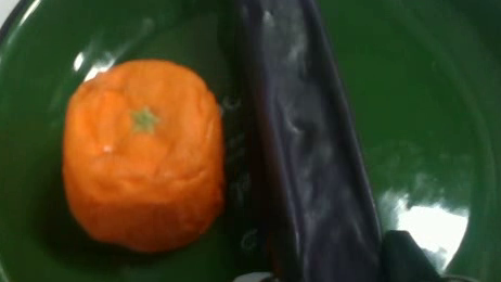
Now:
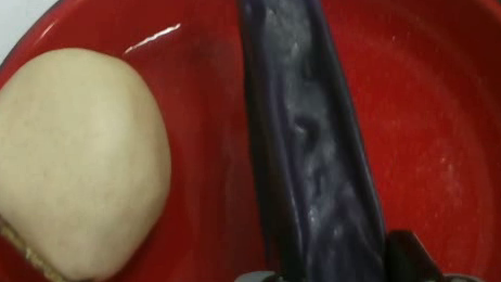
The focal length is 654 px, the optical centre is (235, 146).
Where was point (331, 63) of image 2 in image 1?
moved
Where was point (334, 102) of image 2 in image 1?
moved
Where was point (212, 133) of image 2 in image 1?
out of view
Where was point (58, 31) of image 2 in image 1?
out of view
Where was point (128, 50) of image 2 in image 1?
out of view
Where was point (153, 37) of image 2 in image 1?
out of view
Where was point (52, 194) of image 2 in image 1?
out of view
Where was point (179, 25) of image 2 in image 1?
out of view
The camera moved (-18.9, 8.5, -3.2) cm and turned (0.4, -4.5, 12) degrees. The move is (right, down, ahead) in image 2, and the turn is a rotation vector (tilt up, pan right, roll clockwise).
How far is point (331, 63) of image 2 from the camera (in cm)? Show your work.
Same point in image 1: it moved, so can't triangulate
Depth ≈ 18.8 cm
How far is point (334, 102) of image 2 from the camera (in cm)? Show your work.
Same point in image 1: it moved, so can't triangulate
Depth ≈ 18.4 cm
